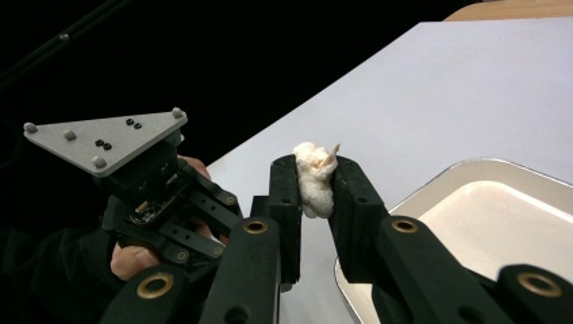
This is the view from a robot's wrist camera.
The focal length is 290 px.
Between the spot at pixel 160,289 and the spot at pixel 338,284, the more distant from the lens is the spot at pixel 338,284.
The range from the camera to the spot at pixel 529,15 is 41.2 centimeters.
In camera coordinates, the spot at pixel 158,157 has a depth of 19.2 centimeters.
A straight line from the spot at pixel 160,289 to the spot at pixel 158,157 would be 15.2 centimeters long.
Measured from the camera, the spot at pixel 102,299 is 26.3 centimeters away.
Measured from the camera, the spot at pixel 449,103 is 32.1 centimeters away.
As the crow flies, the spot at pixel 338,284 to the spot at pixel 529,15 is 46.9 centimeters.
